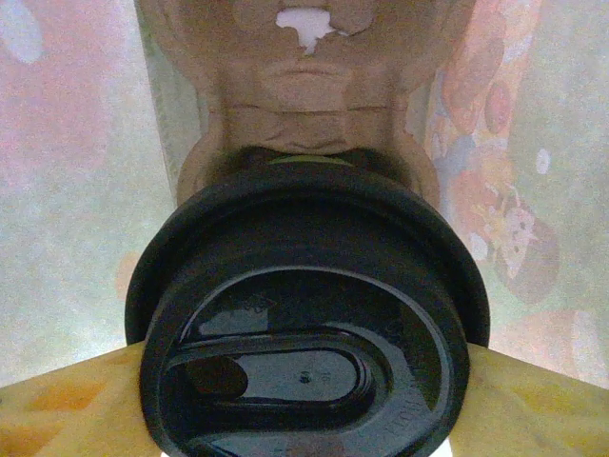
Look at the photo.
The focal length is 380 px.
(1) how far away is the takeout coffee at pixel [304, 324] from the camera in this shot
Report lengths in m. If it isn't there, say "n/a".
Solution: 0.075
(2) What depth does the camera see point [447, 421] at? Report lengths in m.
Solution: 0.082
